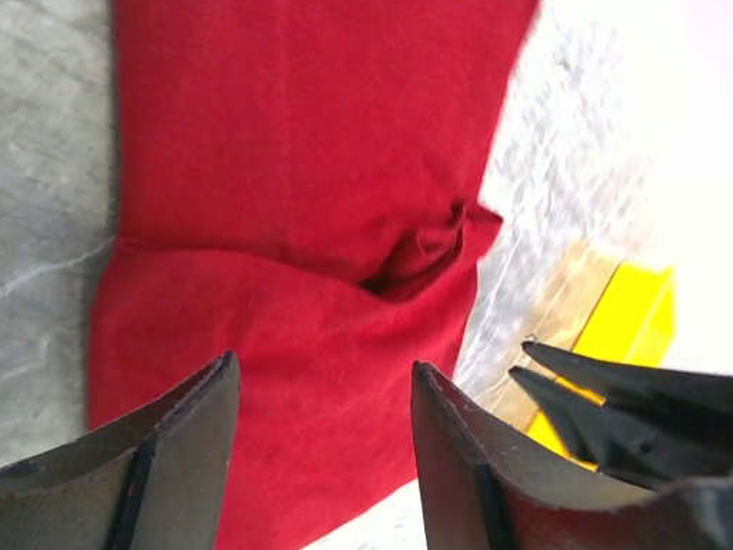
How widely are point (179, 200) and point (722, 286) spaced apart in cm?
91.8

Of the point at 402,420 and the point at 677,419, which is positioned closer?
the point at 677,419

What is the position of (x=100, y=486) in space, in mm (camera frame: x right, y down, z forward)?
(-32, 26, 65)

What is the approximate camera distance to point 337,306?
0.273 m

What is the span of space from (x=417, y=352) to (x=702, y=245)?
2.090 ft

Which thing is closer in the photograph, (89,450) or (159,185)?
(89,450)

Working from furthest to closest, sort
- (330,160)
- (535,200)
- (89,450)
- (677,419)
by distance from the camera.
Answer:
(535,200), (677,419), (330,160), (89,450)

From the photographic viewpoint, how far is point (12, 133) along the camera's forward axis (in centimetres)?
17.0

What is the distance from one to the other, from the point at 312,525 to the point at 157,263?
0.203m

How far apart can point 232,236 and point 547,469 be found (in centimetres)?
17.7

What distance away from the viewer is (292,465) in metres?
0.296

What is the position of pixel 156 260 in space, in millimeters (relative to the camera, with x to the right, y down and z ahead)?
(-78, -5, 204)

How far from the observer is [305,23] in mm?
228

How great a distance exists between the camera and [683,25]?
463 mm

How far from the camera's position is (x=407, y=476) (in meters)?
0.401

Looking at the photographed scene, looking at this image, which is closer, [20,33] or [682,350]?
[20,33]

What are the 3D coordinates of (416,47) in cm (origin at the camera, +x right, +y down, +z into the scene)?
(2.4, -11.1, 28.0)

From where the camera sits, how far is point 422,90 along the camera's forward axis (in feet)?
0.967

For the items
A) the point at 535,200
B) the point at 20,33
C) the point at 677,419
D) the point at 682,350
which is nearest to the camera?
the point at 20,33

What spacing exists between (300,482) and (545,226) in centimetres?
31.6

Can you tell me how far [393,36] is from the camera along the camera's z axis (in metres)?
0.267

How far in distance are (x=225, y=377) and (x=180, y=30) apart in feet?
0.408

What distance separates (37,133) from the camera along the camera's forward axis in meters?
0.175
